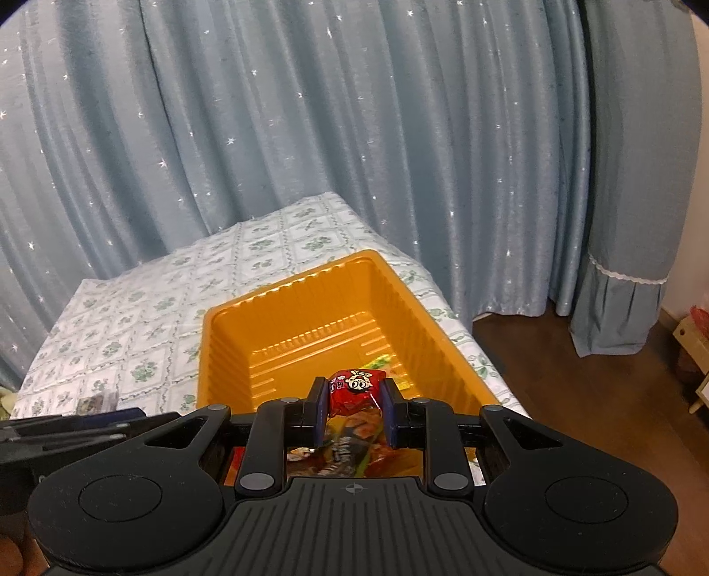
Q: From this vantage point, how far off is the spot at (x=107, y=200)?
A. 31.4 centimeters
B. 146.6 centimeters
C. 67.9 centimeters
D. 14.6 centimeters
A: C
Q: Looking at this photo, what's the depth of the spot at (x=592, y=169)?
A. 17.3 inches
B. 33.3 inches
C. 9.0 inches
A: B
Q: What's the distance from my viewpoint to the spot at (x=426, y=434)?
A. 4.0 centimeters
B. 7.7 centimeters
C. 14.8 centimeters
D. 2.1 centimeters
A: B
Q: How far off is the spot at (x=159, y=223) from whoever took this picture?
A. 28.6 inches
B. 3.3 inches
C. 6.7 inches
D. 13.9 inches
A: A
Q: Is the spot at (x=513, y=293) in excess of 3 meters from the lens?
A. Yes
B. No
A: B
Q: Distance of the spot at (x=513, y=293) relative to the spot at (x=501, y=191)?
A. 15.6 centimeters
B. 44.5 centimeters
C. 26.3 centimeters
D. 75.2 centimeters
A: B
